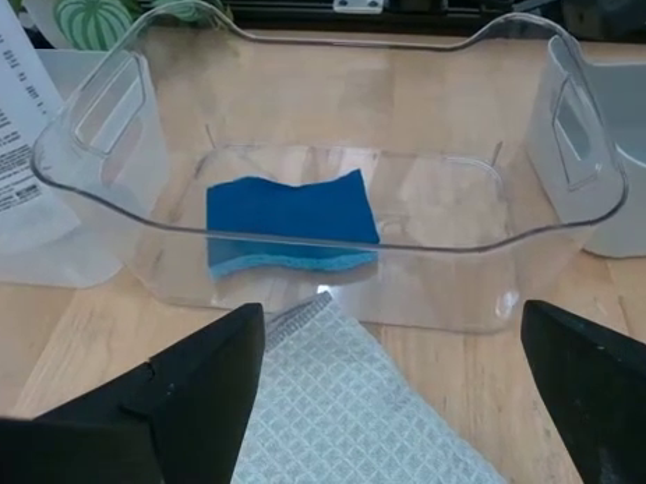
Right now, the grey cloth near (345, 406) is 118 millimetres from the gripper tips.
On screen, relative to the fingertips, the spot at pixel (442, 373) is lower.
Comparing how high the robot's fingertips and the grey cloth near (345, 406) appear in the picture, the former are higher.
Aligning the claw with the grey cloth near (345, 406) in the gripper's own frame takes 12 millimetres left and 91 millimetres down.
